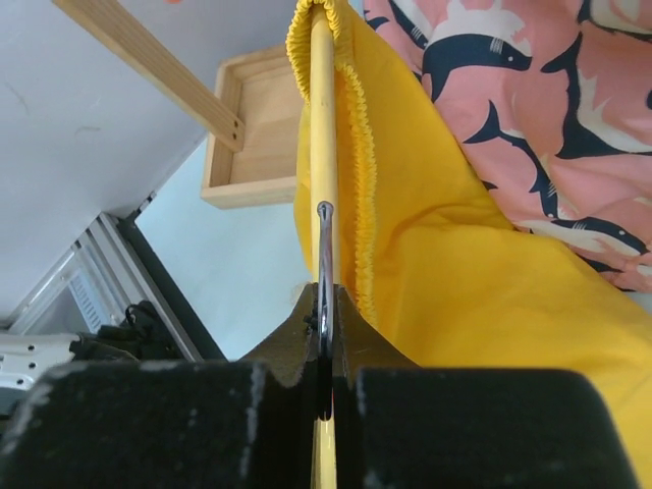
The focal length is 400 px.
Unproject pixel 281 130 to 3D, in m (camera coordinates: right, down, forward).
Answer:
(-0.074, -0.177, 0.605)

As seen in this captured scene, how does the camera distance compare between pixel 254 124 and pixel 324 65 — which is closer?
pixel 324 65

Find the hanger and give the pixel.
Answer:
[323,113]

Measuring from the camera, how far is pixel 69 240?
2.350 ft

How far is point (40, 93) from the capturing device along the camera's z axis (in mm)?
532

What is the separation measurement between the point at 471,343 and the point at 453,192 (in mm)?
146

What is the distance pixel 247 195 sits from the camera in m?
0.554

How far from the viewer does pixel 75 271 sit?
69.9 centimetres

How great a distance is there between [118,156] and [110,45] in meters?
0.289

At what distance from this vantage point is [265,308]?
1.771ft

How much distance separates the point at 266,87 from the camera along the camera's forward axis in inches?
25.14

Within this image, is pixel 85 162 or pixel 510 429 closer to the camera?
pixel 510 429

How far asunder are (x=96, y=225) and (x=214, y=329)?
33.5cm

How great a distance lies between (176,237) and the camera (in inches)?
24.97

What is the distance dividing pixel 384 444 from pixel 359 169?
0.585ft

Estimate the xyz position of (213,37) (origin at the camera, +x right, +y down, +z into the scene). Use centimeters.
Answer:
(-18.8, -33.7, 63.3)

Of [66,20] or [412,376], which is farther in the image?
[66,20]

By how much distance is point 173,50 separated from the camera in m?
0.607
